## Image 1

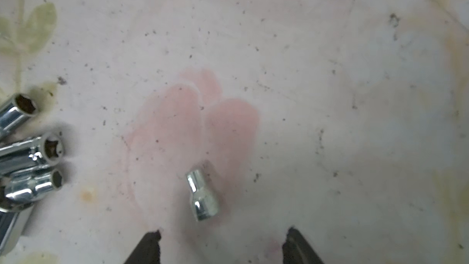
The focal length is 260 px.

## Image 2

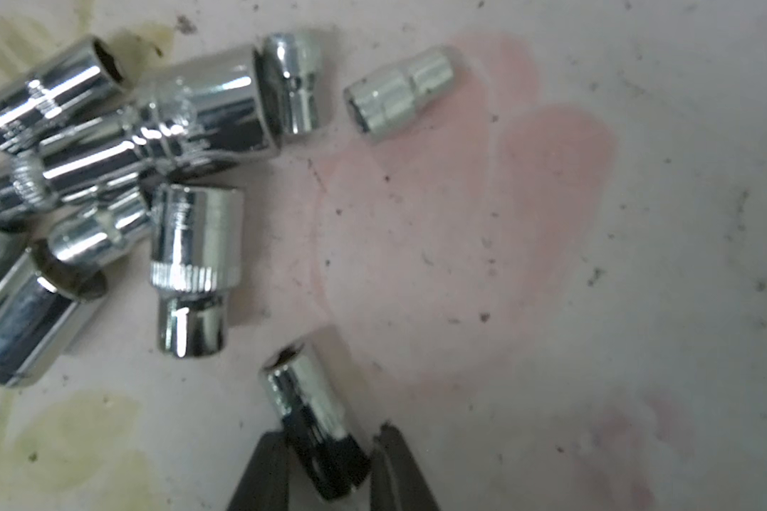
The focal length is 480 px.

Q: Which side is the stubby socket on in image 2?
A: left
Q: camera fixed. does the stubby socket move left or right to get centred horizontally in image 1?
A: right
